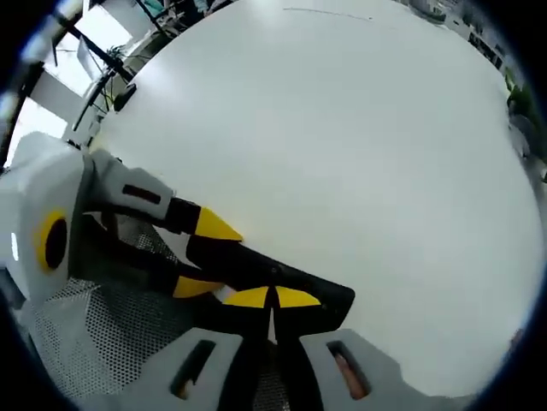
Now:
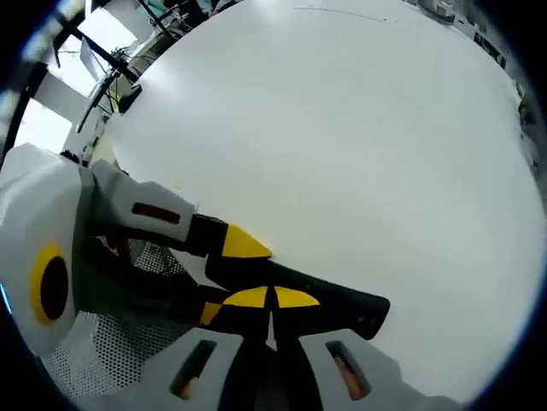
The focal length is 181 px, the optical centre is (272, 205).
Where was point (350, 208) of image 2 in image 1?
[324, 191]
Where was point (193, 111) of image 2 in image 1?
[184, 107]
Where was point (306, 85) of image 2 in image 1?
[288, 81]
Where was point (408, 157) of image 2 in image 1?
[384, 145]
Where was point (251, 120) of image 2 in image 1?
[236, 114]
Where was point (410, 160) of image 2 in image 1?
[385, 147]
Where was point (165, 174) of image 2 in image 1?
[156, 165]
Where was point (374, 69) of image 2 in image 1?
[355, 66]
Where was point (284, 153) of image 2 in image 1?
[263, 143]
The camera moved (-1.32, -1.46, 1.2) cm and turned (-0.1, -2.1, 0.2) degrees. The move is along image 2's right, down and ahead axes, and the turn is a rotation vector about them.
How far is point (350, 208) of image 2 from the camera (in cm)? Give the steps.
Same point in image 1: (324, 191)
Lens distortion: too large to triangulate
Depth by eye ≈ 13.7 cm
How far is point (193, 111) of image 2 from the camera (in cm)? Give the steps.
Same point in image 1: (184, 107)
Lens distortion: too large to triangulate
Depth by eye ≈ 21.9 cm
